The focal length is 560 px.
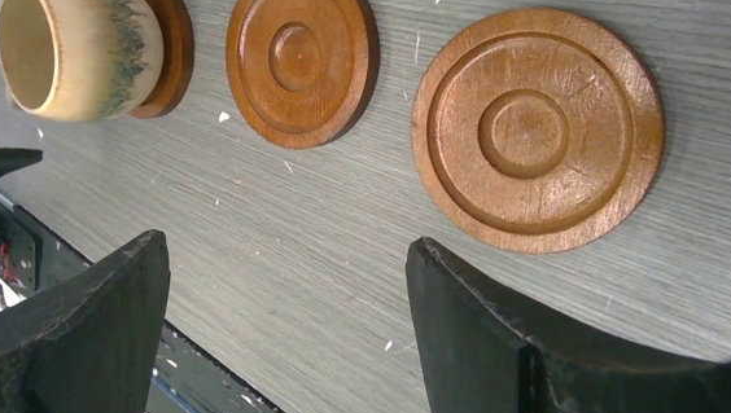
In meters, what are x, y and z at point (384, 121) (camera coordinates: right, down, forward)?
(0.009, -0.047, 0.309)

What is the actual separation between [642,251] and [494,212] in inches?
2.45

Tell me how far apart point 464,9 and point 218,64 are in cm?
17.8

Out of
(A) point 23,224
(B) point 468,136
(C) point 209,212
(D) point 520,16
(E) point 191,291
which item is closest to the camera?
(D) point 520,16

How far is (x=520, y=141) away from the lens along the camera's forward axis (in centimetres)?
26.4

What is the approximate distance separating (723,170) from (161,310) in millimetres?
213

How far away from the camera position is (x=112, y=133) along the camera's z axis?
0.46 meters

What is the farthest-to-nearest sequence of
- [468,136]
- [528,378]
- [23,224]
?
[23,224] → [468,136] → [528,378]

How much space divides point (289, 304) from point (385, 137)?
0.459 ft

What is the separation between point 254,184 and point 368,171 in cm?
9.4

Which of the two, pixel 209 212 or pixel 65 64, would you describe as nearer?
pixel 65 64

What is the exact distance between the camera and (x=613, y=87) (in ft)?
0.77

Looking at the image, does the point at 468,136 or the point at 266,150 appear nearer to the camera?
the point at 468,136

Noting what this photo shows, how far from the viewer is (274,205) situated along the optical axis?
1.207 ft

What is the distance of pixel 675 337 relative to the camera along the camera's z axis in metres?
0.25

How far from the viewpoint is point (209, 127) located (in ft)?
1.28

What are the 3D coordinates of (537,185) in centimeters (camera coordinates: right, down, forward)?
(7.6, -1.0, 26.3)

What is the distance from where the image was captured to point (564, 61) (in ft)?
0.80

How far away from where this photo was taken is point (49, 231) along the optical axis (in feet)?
1.85

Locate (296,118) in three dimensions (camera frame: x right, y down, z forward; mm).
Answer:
(-42, -53, 331)

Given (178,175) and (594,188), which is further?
(178,175)

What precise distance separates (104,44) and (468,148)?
0.744ft

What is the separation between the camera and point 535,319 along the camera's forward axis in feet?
0.30
